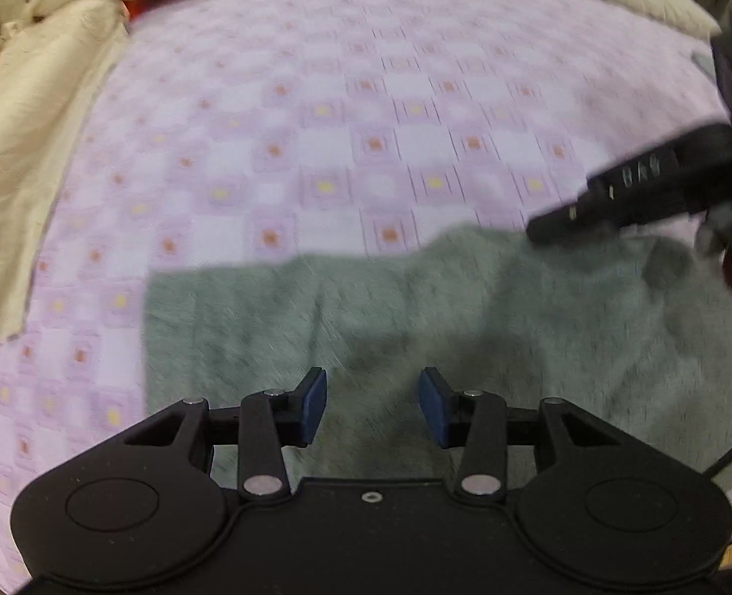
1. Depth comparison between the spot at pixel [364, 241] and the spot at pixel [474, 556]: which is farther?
spot at pixel [364, 241]
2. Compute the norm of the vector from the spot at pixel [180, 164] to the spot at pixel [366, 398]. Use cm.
25.1
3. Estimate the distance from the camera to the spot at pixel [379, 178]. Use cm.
27.2
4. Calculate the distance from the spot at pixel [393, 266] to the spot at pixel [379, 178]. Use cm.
7.7
